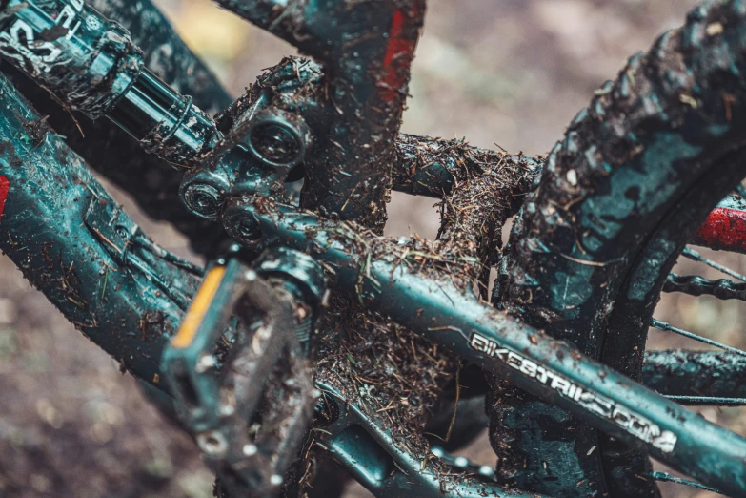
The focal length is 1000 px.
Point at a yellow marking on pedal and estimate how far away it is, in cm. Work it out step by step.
Pixel: (198, 308)
Edges: (177, 348), (220, 266)
Apparent size = √((220 - 177)² + (348 - 266)²) = 93 px
True size ≈ 3.2 cm
Depth = focal length × true size / apparent size = 1000 × 3.2 / 93 = 34.4 cm
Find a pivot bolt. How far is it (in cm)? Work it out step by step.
Pixel: (279, 139)
Edges: (249, 133), (309, 145)
Apparent size = √((309 - 249)² + (145 - 133)²) = 61 px
True size ≈ 2.5 cm
Depth = focal length × true size / apparent size = 1000 × 2.5 / 61 = 41.0 cm
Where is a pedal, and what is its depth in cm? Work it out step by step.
Pixel: (250, 369)
Edges: (236, 495), (265, 253)
Apparent size = √((265 - 236)² + (495 - 253)²) = 244 px
True size ≈ 8.7 cm
Depth = focal length × true size / apparent size = 1000 × 8.7 / 244 = 35.7 cm
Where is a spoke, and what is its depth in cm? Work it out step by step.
Pixel: (681, 481)
Edges: (650, 473), (722, 493)
Apparent size = √((722 - 650)² + (493 - 473)²) = 75 px
True size ≈ 3.5 cm
Depth = focal length × true size / apparent size = 1000 × 3.5 / 75 = 46.7 cm
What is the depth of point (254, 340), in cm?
36.1
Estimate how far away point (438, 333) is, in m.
0.409
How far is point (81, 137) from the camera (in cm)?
54.7
